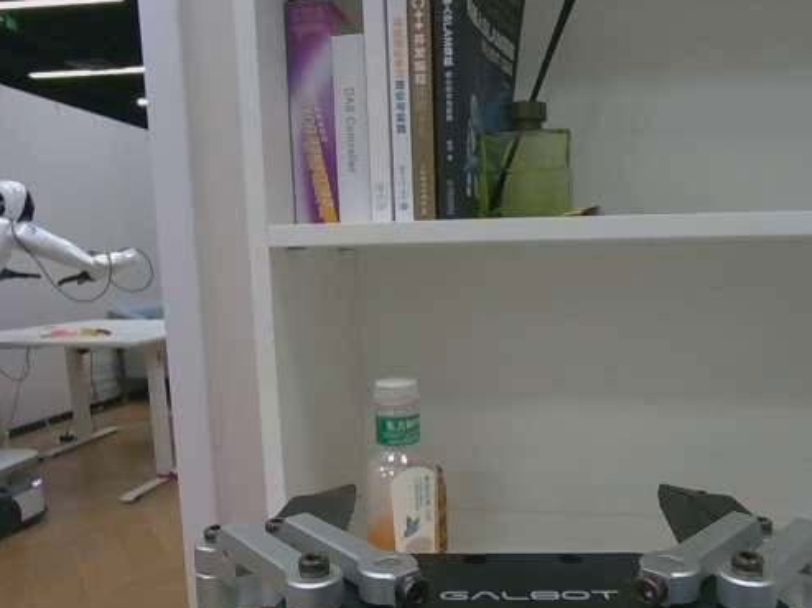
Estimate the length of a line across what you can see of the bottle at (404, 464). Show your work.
True size ≈ 6.0 cm
Opposite edges: (368, 464), (434, 464)
Apparent size = 434 − 368 = 66 px
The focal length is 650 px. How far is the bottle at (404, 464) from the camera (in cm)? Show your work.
Distance from the camera = focal length × true size / apparent size = 650 × 6.0 / 66 = 59.1 cm
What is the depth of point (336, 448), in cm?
72.2
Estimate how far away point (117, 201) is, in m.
5.008
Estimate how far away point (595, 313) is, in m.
0.762
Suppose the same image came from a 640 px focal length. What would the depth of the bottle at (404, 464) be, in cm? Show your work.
Distance from the camera = focal length × true size / apparent size = 640 × 6.0 / 66 = 58.2 cm
